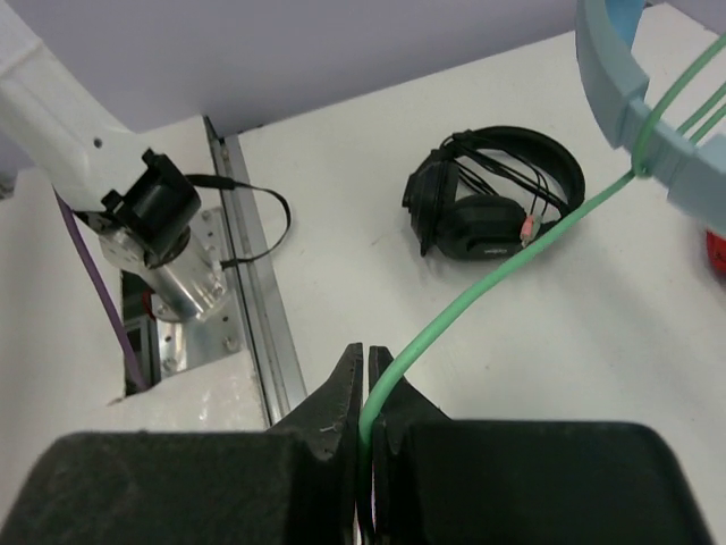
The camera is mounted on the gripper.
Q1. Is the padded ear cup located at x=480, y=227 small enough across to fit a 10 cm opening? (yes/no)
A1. yes

